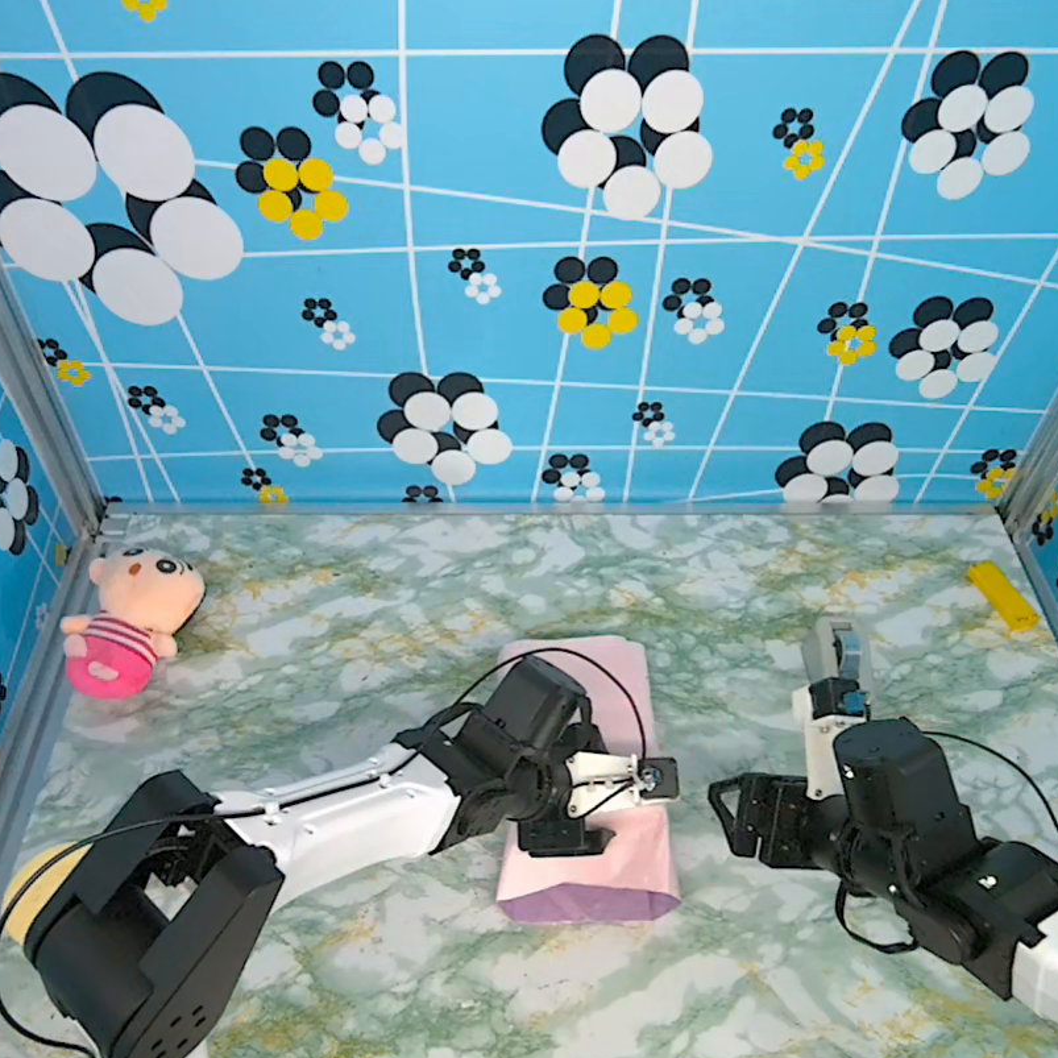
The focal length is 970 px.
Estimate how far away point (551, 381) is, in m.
1.128
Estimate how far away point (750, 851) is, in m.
0.753
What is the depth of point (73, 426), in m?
1.171
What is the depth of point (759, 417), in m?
1.168
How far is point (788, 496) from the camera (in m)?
1.258
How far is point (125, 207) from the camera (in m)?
0.963
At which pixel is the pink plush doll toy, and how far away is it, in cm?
(144, 598), 105.6 cm
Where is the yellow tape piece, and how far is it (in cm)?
(1012, 605), 111.6 cm
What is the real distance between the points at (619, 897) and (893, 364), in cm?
67.9
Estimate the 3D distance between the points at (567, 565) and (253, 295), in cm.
46.9
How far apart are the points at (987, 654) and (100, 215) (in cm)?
104.9
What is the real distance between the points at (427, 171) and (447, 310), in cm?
15.2
